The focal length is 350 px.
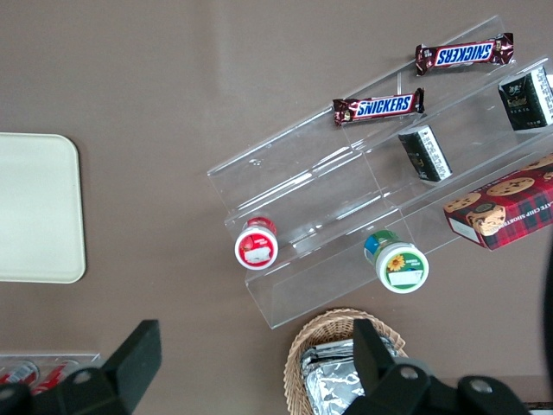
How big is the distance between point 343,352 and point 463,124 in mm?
412

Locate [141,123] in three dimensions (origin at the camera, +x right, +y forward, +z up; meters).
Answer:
(-0.226, 0.552, 0.131)

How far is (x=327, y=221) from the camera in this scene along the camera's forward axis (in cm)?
57.9

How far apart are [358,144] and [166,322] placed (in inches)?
18.19

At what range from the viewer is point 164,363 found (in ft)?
2.129

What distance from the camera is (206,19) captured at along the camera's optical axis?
526 mm

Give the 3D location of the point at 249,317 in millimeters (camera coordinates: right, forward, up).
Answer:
(-58, 608, -200)

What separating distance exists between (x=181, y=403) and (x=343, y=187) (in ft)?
1.611

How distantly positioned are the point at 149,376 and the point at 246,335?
511mm

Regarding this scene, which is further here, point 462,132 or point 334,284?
point 462,132

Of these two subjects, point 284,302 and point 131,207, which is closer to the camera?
point 284,302

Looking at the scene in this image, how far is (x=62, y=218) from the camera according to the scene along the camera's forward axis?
22.71 inches

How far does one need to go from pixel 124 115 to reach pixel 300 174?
296 millimetres

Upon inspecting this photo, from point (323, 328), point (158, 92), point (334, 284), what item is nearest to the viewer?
point (334, 284)

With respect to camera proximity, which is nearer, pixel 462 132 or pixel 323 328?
pixel 462 132

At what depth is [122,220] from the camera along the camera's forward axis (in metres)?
0.578

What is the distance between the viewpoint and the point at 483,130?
55.4cm

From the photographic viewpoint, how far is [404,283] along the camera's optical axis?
35.8 centimetres

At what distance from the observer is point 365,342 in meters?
0.120

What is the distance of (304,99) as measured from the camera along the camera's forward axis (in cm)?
54.7

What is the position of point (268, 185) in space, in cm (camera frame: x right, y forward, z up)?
(-2.2, 56.7, 3.2)

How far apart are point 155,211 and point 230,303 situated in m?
0.205

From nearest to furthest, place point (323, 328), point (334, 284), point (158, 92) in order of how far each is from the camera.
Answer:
1. point (334, 284)
2. point (158, 92)
3. point (323, 328)
